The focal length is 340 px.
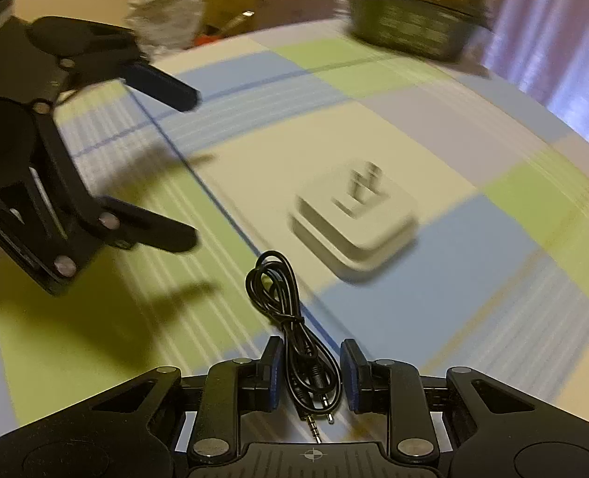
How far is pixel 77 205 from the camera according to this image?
0.352ft

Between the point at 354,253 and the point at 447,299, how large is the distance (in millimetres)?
62

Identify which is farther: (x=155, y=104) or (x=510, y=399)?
(x=155, y=104)

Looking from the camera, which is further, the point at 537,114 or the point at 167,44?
the point at 167,44

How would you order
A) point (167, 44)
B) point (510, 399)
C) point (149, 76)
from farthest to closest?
point (167, 44), point (149, 76), point (510, 399)

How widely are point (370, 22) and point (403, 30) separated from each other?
0.04m

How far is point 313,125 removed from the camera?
0.27 meters

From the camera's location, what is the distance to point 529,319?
0.17 meters

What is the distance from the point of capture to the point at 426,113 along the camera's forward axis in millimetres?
303

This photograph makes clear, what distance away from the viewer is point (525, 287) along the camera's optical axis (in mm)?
187

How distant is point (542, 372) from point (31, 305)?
0.974 ft

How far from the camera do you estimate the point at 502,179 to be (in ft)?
0.83

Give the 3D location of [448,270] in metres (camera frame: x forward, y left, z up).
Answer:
(0.192, -0.090, -0.018)

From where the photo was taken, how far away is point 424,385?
84 millimetres

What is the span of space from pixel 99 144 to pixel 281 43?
0.828 ft

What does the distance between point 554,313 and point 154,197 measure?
270 millimetres

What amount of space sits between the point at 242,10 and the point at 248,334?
1044mm

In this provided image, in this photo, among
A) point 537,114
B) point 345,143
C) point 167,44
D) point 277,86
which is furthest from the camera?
point 167,44

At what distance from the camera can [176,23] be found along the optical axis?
0.86 meters

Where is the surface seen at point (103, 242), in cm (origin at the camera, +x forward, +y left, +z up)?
(11.8, 7.2, 0.0)

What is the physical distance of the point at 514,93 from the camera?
0.38 m

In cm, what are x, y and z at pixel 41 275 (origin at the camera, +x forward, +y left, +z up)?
(9.9, 8.9, -1.1)

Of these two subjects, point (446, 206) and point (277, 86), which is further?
point (277, 86)
